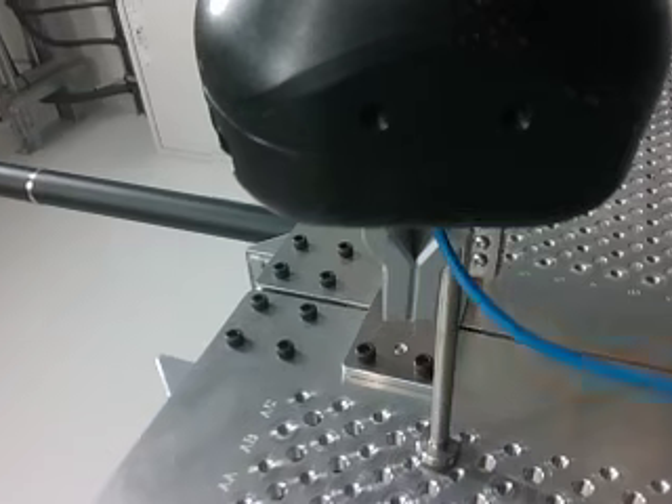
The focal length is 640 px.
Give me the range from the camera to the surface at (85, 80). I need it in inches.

84.8 in, roughly.

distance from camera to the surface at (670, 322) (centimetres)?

Its depth is about 33.3 cm.

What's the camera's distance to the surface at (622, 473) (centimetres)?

Estimated at 26.3 cm.

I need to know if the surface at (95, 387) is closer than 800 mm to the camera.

No

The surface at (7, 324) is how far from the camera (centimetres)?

Looks like 143.6 cm.

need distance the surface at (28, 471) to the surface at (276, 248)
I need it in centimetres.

93.8 cm or so.

